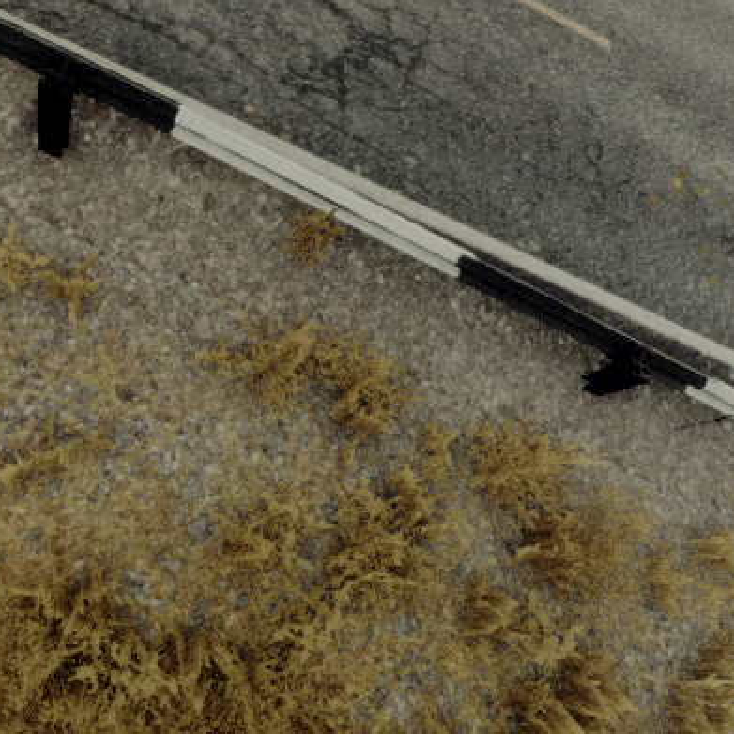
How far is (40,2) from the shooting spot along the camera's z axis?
4245mm

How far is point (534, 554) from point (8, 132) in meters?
4.98

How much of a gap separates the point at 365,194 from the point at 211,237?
145 cm

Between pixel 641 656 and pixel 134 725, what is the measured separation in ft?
12.0

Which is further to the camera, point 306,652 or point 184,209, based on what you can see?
point 184,209

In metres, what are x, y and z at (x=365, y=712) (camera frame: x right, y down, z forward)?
(-0.06, 2.13, 4.16)

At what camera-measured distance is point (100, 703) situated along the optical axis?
331cm

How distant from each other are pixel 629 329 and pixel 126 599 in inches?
195

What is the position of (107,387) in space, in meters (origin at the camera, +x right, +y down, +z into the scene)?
(-1.66, 0.13, 3.69)

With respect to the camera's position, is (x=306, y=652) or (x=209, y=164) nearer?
(x=306, y=652)

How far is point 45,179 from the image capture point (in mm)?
4049

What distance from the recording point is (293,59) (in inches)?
205

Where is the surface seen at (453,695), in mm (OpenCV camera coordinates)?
(516, 2113, 4420)

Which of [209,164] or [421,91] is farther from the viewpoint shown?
[421,91]

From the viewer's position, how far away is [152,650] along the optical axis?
12.1 ft

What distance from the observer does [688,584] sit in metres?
5.56

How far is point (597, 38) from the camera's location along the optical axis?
24.1 feet

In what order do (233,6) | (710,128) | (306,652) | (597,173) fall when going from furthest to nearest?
(710,128), (597,173), (233,6), (306,652)

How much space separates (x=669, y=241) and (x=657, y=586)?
339 cm

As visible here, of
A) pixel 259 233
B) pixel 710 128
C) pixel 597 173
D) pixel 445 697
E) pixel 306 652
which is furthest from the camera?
pixel 710 128

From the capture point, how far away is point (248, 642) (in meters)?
3.91

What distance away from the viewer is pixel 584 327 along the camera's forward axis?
17.5ft

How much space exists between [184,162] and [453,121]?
9.05 ft
